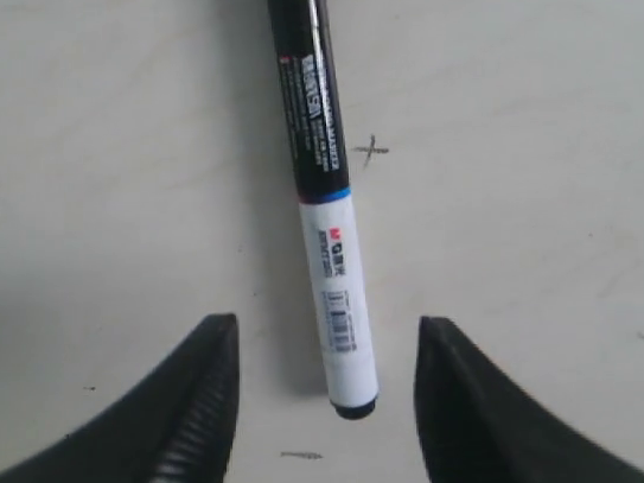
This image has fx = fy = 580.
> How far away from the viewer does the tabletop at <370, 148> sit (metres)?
0.164 m
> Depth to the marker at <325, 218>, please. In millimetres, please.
154 mm
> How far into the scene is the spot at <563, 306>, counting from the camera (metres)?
0.182 m
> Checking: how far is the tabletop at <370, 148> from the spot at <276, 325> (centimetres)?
6.2 cm
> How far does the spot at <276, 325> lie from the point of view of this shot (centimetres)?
18.4 cm
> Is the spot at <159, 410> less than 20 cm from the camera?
Yes
